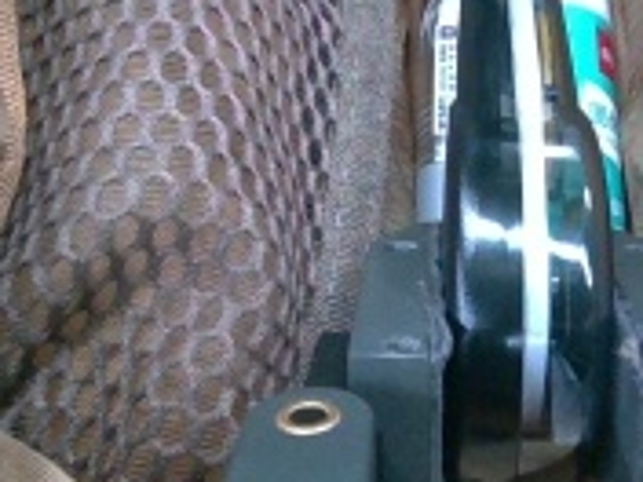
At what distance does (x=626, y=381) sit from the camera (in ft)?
0.24

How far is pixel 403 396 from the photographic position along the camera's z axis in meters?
0.07

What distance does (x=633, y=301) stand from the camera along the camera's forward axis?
0.249ft

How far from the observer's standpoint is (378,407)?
7.1cm

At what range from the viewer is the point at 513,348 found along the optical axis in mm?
77

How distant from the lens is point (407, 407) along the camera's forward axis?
0.07m

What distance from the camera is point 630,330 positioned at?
0.07 metres
